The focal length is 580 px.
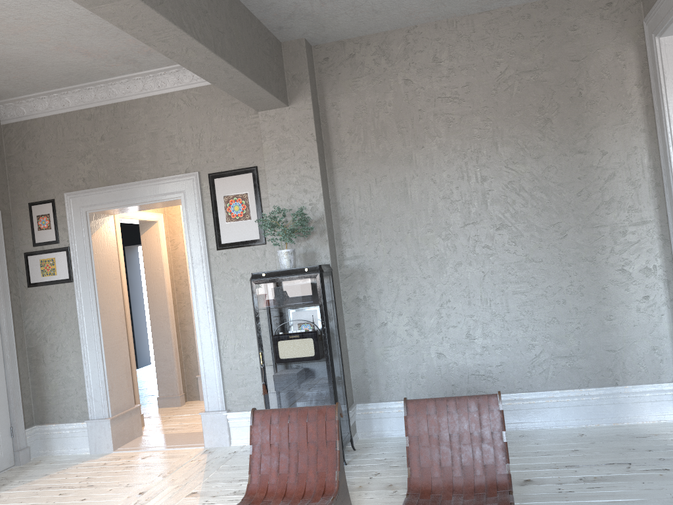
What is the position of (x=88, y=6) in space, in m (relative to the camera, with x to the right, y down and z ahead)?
(-1.26, -1.13, 2.69)

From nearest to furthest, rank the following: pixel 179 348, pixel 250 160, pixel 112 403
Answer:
pixel 250 160
pixel 112 403
pixel 179 348

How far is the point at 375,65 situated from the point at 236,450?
3413 mm

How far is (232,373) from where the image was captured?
5071 mm

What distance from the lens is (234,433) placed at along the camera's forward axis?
5.06 meters

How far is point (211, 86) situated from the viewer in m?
5.08

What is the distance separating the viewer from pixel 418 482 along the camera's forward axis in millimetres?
2870

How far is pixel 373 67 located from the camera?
188 inches

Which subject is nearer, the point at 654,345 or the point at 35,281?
the point at 654,345

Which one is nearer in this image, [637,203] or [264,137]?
[637,203]

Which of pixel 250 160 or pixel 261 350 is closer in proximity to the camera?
pixel 261 350

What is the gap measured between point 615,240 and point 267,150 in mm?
2819

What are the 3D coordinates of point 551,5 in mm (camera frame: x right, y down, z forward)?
(1464, -1908, 4500)

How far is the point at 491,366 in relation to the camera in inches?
182

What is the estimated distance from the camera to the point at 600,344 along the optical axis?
14.6 ft

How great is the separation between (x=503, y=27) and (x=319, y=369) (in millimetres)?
3002

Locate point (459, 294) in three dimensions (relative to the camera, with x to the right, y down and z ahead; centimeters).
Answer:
(78, 34, 466)

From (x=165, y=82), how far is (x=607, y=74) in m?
3.67

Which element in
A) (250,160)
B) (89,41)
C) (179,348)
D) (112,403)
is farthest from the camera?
(179,348)

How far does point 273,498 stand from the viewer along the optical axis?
297cm

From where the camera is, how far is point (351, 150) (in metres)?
4.83

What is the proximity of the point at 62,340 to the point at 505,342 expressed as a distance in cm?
401

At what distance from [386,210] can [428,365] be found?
131cm
